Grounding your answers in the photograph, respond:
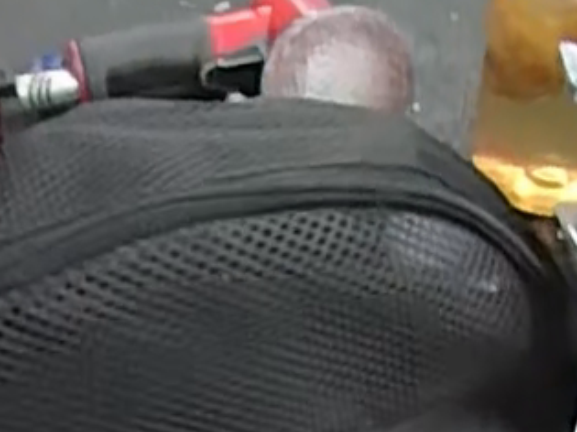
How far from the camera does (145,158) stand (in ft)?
1.174

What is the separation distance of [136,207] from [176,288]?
0.025 meters

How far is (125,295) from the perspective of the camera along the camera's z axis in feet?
1.051

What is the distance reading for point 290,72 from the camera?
0.504 meters

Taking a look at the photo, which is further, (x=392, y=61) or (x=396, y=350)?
(x=392, y=61)

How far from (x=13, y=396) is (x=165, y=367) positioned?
4.3 cm

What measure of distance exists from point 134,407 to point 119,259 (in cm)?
5.2

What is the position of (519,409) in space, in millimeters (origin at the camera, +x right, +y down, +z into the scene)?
(77, 64, 380)

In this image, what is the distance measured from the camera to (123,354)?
0.332 meters

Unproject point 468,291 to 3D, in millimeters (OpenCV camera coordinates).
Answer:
(58, 24, 370)

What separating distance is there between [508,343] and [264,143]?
105 mm

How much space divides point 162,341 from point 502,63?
21.3 cm

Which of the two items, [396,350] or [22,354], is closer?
[22,354]

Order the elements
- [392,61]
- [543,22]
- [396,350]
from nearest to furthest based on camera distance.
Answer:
[396,350] < [543,22] < [392,61]

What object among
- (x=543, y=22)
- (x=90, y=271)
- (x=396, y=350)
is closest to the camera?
(x=90, y=271)

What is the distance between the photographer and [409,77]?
1.743ft

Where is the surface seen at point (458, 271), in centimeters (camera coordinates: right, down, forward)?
(5.4, 1.8, 36.7)

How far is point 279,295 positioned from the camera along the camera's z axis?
0.344 meters

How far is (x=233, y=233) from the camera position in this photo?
0.329m

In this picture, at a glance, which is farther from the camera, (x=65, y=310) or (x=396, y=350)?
(x=396, y=350)

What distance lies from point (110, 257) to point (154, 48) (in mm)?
261

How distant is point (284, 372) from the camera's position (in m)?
0.357

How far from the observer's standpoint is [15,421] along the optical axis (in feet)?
1.100
